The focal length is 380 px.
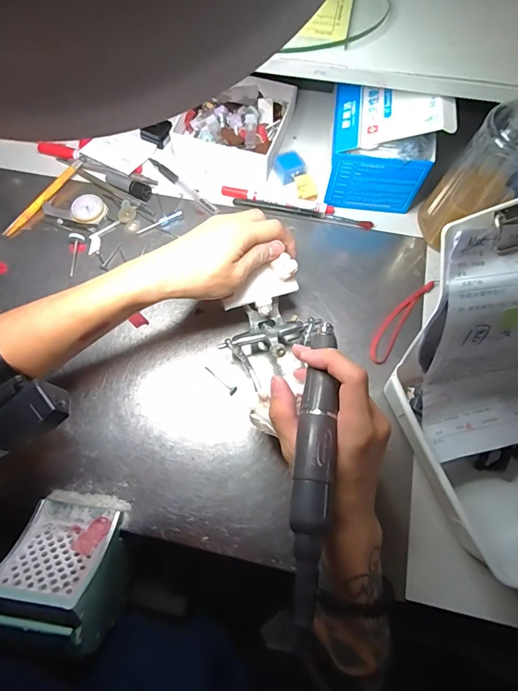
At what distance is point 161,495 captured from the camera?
354mm

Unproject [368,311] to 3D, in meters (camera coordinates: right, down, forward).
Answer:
(0.118, -0.037, 0.420)

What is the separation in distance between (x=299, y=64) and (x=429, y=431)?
1.155 ft

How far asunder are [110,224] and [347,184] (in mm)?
281

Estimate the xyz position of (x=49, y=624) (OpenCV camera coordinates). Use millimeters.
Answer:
(-145, 193, 266)

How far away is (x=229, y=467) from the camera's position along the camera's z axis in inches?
14.20

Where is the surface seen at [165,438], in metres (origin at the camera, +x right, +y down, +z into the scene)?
(-0.091, 0.090, 0.370)

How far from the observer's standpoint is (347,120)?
0.40 metres

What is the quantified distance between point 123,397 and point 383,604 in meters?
0.28

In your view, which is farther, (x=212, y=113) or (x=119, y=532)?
(x=212, y=113)

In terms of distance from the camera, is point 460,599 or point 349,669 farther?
point 460,599

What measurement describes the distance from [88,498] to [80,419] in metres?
0.07

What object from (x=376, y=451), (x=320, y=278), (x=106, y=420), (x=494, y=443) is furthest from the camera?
(x=320, y=278)

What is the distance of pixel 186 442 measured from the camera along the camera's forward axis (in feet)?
1.21

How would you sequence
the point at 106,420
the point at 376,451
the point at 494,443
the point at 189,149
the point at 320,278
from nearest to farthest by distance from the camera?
the point at 376,451 → the point at 494,443 → the point at 106,420 → the point at 320,278 → the point at 189,149

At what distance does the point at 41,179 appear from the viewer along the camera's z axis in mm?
490

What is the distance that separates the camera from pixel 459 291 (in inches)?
9.38

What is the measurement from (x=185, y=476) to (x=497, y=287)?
0.29 meters

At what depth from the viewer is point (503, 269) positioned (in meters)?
0.24

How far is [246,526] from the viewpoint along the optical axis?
0.35m

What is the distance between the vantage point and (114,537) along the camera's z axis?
327 mm

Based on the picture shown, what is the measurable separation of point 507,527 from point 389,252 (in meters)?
0.29

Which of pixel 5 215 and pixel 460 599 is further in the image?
pixel 5 215
